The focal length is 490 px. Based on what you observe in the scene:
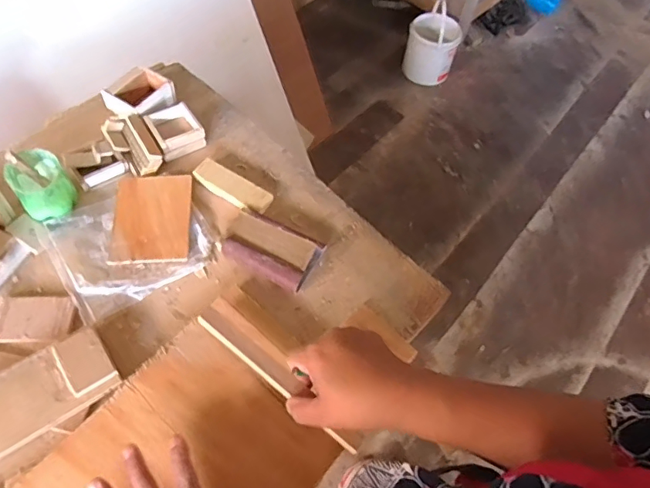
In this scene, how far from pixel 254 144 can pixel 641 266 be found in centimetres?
133.9

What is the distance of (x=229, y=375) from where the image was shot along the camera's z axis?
49.4 cm

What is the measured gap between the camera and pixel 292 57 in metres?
1.507

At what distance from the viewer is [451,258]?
1432mm

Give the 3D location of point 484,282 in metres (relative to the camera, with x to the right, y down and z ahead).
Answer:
(0.453, 0.108, 1.434)

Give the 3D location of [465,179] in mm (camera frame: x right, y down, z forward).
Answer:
(468, -217, 1651)

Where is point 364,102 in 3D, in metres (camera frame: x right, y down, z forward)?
(0.148, -0.531, 1.817)

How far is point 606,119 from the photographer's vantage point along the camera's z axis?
76.67 inches

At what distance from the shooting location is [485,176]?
1664 mm

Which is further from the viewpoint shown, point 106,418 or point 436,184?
point 436,184

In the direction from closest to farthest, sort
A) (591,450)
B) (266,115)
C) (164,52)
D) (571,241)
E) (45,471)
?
(591,450) < (45,471) < (164,52) < (266,115) < (571,241)

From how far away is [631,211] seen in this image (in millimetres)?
1629

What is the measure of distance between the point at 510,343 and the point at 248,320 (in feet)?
3.361

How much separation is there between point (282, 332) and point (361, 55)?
1892mm

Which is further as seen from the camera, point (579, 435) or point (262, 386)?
point (262, 386)

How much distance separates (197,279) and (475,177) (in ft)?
4.303

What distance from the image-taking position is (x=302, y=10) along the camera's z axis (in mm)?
2139

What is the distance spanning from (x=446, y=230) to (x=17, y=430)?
1355 millimetres

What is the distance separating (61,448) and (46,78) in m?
0.739

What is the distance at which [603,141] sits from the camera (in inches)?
71.11

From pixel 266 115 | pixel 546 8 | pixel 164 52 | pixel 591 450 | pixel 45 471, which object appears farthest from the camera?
pixel 546 8

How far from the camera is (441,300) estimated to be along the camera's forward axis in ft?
1.855
